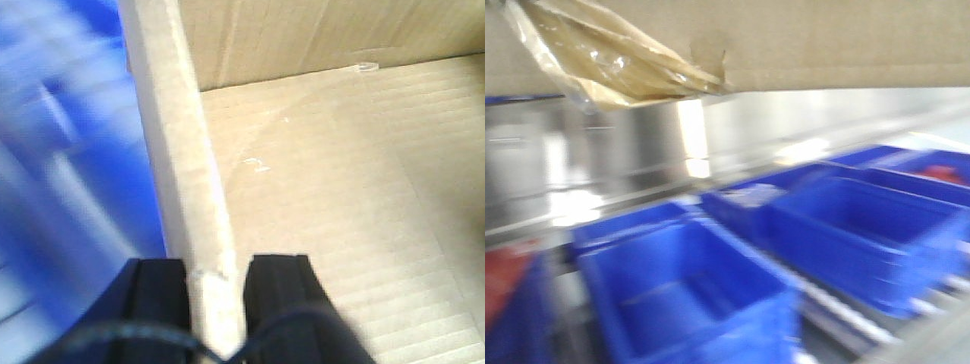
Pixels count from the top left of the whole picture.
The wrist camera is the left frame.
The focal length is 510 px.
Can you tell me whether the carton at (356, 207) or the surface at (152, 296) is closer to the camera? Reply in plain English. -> The nearer one is the surface at (152, 296).
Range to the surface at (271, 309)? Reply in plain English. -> That's 10 centimeters.
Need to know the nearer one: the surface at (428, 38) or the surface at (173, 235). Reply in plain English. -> Going with the surface at (173, 235).
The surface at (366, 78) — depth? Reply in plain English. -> It's roughly 36 centimeters from the lens.
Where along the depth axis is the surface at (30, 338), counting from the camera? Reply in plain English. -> 33 centimeters or so.
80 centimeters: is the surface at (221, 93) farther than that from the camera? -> No
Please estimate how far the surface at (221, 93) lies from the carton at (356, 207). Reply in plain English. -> Close to 11 centimeters.
